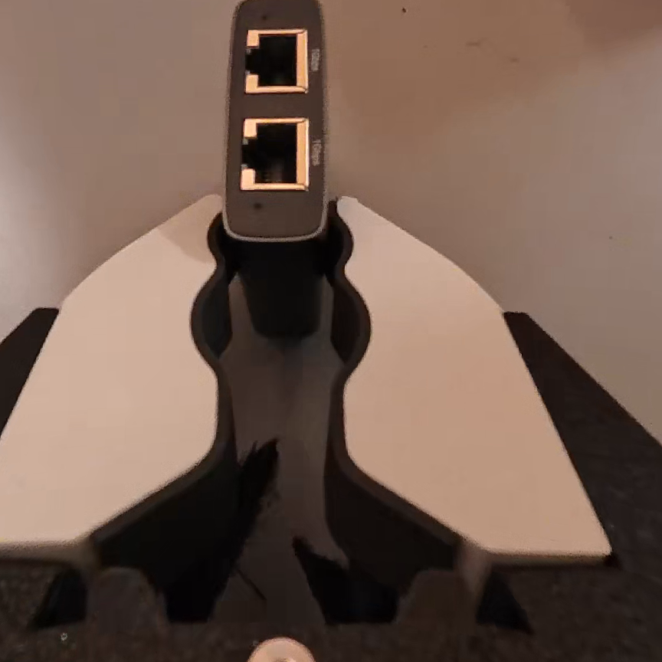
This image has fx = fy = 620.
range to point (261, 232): 4 inches
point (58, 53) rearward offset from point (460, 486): 4 inches
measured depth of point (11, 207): 6 inches
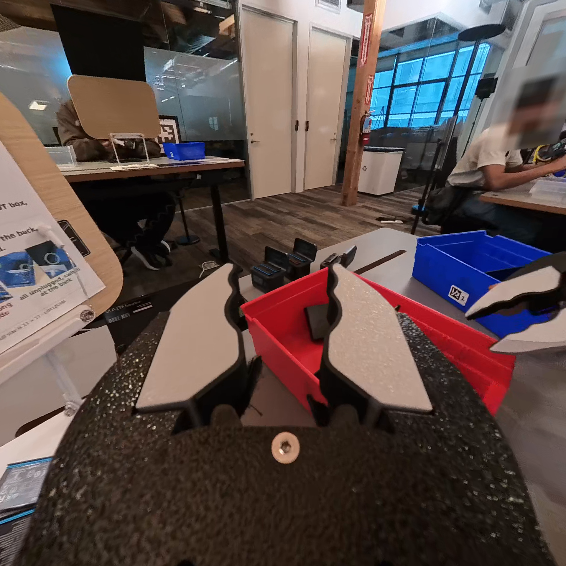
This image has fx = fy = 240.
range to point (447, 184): 71 inches
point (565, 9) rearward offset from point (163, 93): 32 inches
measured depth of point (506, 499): 2 inches
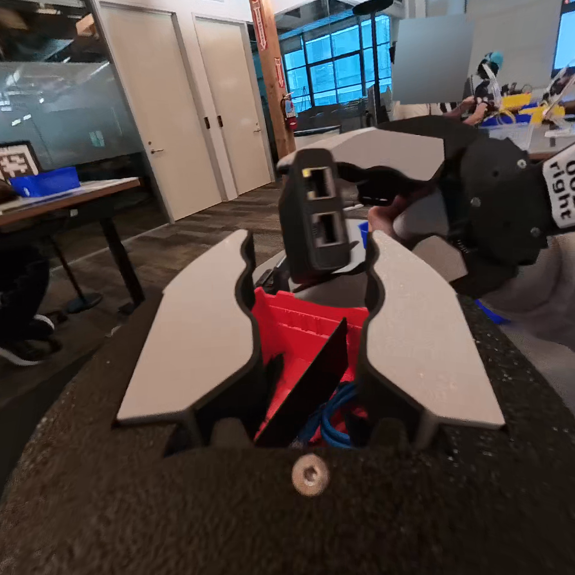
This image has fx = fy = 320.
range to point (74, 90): 123 inches
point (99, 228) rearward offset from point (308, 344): 132 inches
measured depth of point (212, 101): 168 inches
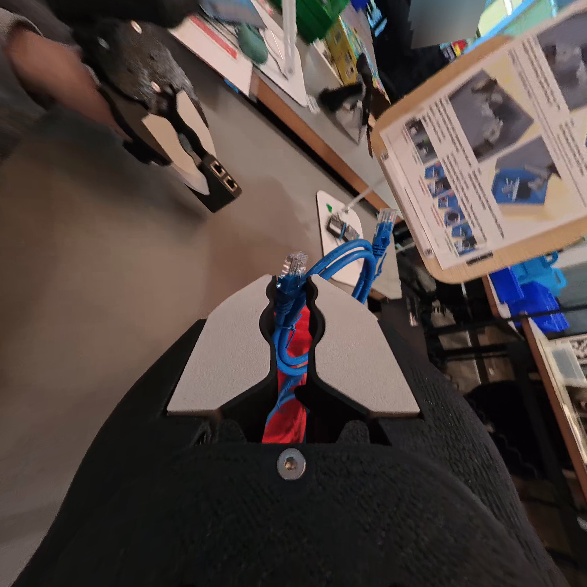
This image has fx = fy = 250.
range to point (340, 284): 21 inches
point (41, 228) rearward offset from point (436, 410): 7 inches
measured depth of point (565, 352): 54 inches
